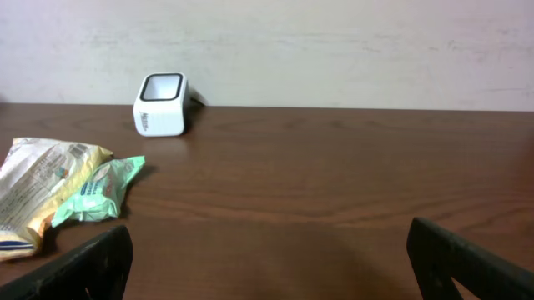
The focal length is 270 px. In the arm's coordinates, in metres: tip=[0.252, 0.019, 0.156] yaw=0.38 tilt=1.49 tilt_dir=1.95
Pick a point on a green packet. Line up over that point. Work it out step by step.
Green packet: pixel (93, 204)
Where the gripper would land: below the picture
Gap right in the picture ≈ -0.197 m
Gap up in the picture ≈ 0.167 m
Picture right, in the arm's axes = (cos(yaw), sin(yaw)) = (cos(0.38), sin(0.38)) = (0.929, 0.371)
Picture up, in the arm's axes = (-sin(yaw), cos(yaw)) = (-0.371, 0.929)
Move = gap right × picture right + gap up × picture up = -0.197 × (0.929, 0.371) + 0.167 × (-0.371, 0.929) = (-0.245, 0.082) m
New position = tip + move = (0.252, 0.019) + (-0.245, 0.082) = (0.007, 0.101) m
Length of the move = √((-0.245)² + 0.082²) = 0.258 m
Lined up before moving (within 0.02 m)? 0.258 ≥ 0.02, so no
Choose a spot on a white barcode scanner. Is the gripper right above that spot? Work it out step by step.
White barcode scanner: pixel (163, 100)
Where the gripper would land: below the picture
Gap right in the picture ≈ -0.183 m
Gap up in the picture ≈ 0.392 m
Picture right, in the arm's axes = (cos(yaw), sin(yaw)) = (cos(0.38), sin(0.38)) = (0.929, 0.371)
Picture up, in the arm's axes = (-sin(yaw), cos(yaw)) = (-0.371, 0.929)
Move = gap right × picture right + gap up × picture up = -0.183 × (0.929, 0.371) + 0.392 × (-0.371, 0.929) = (-0.315, 0.296) m
New position = tip + move = (0.252, 0.019) + (-0.315, 0.296) = (-0.063, 0.315) m
Length of the move = √((-0.315)² + 0.296²) = 0.432 m
Lined up (within 0.02 m)? 0.432 ≥ 0.02, so no
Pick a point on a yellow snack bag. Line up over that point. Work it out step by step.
Yellow snack bag: pixel (48, 166)
Where the gripper would land: below the picture
Gap right in the picture ≈ -0.271 m
Gap up in the picture ≈ 0.212 m
Picture right, in the arm's axes = (cos(yaw), sin(yaw)) = (cos(0.38), sin(0.38)) = (0.929, 0.371)
Picture up, in the arm's axes = (-sin(yaw), cos(yaw)) = (-0.371, 0.929)
Move = gap right × picture right + gap up × picture up = -0.271 × (0.929, 0.371) + 0.212 × (-0.371, 0.929) = (-0.330, 0.096) m
New position = tip + move = (0.252, 0.019) + (-0.330, 0.096) = (-0.078, 0.115) m
Length of the move = √((-0.330)² + 0.096²) = 0.344 m
Lined up before moving (within 0.02 m)? 0.344 ≥ 0.02, so no
